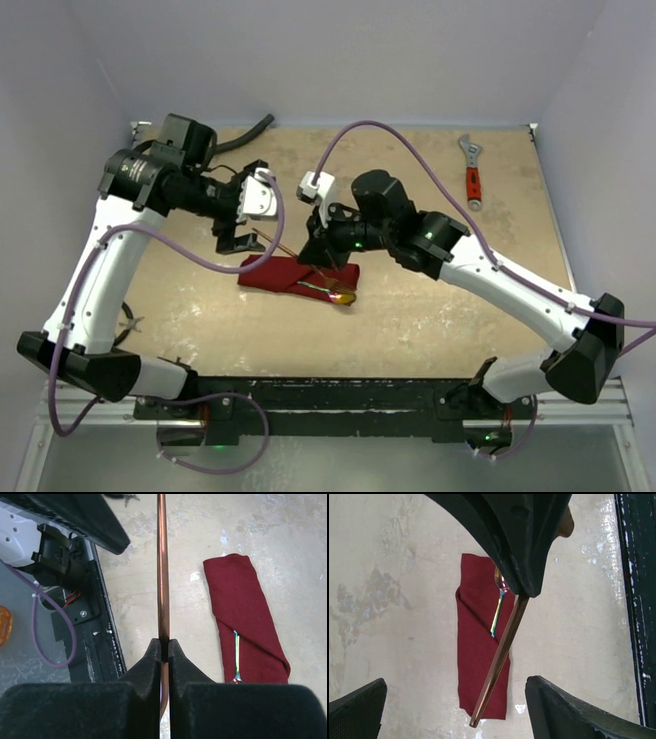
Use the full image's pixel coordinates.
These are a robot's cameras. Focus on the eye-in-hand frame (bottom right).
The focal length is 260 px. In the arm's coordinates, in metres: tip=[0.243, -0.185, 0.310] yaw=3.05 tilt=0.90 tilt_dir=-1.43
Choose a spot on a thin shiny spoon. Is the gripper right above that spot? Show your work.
Thin shiny spoon: pixel (497, 613)
Going straight down, the gripper lands at: (517, 661)
Error right in the image ~ -0.030 m
Error up in the image ~ 0.079 m
Image right, in the arm's axes = (cos(yaw), sin(yaw)) = (cos(3.05), sin(3.05)) = (-0.996, 0.091)
Image up, in the arm's axes = (-sin(yaw), cos(yaw)) = (-0.091, -0.996)
Move = error right * image right + error up * image up = -0.030 * (-0.996, 0.091) + 0.079 * (-0.091, -0.996) = (0.023, -0.081) m
Target = tip + move = (0.243, -0.185) + (0.023, -0.081) = (0.266, -0.266) m
Distance to move = sqrt(0.023**2 + (-0.081)**2) = 0.084 m
Lined up (within 0.02 m)? 0.084 >= 0.02, so no
